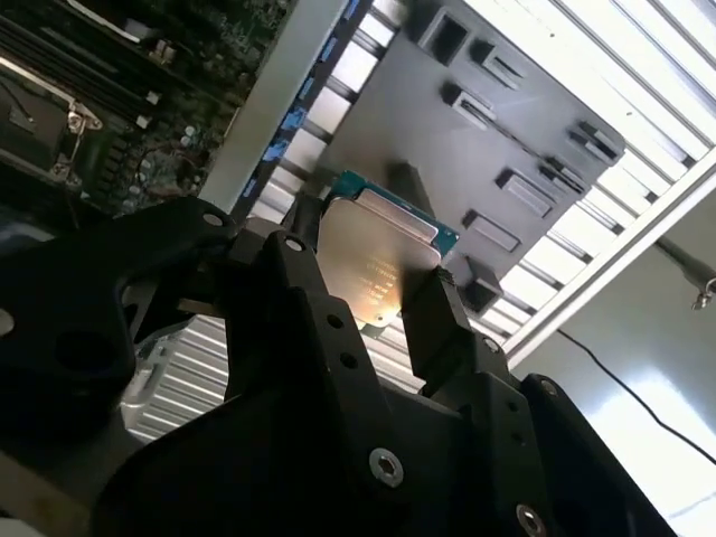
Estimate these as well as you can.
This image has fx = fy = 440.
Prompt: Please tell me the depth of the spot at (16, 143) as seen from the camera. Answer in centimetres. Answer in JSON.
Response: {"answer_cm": 34.8}

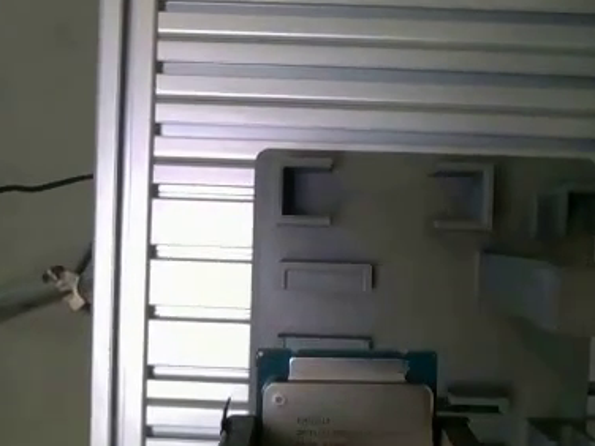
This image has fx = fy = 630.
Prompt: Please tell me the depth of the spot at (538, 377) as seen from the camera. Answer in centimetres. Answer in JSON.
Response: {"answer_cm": 39.6}

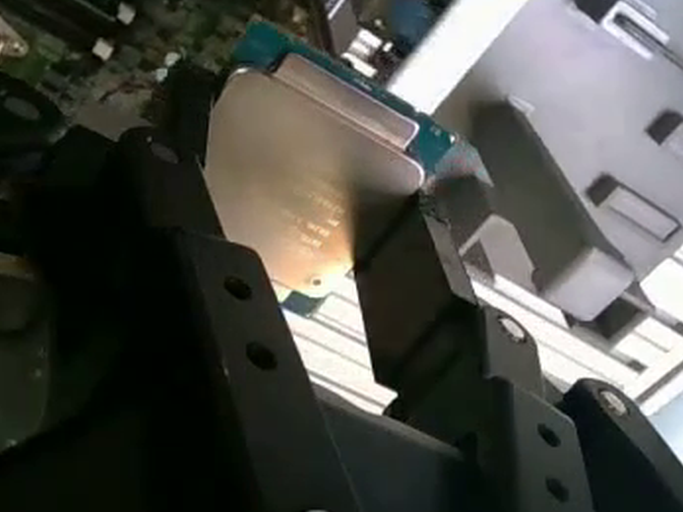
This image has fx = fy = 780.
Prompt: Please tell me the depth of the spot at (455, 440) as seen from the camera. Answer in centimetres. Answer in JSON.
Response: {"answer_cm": 10.2}

